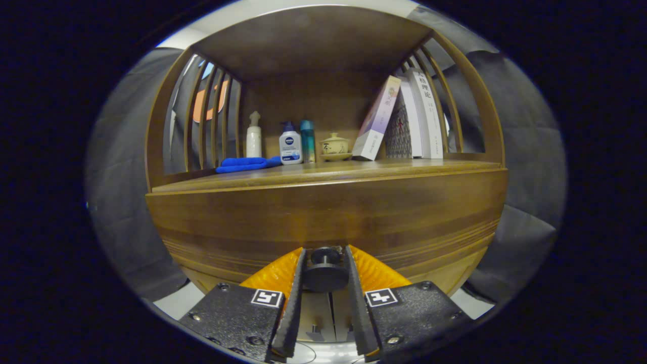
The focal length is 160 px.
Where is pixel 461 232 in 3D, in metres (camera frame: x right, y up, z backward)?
(0.164, -0.068, -0.139)

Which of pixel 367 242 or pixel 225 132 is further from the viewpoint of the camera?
pixel 225 132

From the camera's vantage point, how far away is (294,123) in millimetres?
458

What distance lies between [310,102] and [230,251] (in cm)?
48.8

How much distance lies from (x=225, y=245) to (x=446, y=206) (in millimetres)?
238

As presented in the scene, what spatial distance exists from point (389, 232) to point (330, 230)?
0.06 m

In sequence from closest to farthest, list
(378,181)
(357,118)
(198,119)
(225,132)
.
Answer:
(378,181) < (198,119) < (225,132) < (357,118)

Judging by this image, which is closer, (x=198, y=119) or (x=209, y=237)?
(x=209, y=237)

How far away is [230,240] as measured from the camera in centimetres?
13.6

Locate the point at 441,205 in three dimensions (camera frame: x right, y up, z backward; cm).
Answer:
(11.3, -2.4, -13.2)

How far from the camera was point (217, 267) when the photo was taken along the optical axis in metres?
0.14

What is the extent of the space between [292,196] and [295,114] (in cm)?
42.0

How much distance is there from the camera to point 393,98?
28.1cm

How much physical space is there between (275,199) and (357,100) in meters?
0.47

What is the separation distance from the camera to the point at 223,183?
0.439 ft

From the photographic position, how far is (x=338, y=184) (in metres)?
0.13

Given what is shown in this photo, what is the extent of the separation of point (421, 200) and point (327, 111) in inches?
17.00

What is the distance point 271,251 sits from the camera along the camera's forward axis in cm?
13.9

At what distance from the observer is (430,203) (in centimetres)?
13.2

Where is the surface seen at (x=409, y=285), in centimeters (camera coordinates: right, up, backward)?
(4.4, -6.3, -6.2)

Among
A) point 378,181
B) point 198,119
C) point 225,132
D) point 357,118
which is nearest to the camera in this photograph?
point 378,181

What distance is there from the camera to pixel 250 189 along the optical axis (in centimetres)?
12.8
